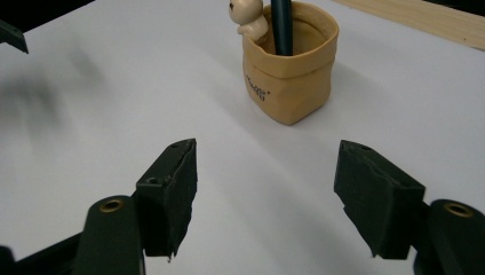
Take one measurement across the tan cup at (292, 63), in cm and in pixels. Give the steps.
Actual size ≈ 6.9 cm
Endpoints: (244, 56), (330, 69)
Apparent size = √((330 − 244)² + (69 − 56)²) = 87 px
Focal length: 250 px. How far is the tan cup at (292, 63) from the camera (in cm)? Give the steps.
Depth = focal length × actual size / apparent size = 250 × 6.9 / 87 = 19.8 cm
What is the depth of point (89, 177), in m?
0.241
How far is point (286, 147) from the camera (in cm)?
21.9
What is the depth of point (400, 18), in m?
0.330
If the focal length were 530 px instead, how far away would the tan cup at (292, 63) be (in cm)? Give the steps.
Depth = focal length × actual size / apparent size = 530 × 6.9 / 87 = 42.0 cm
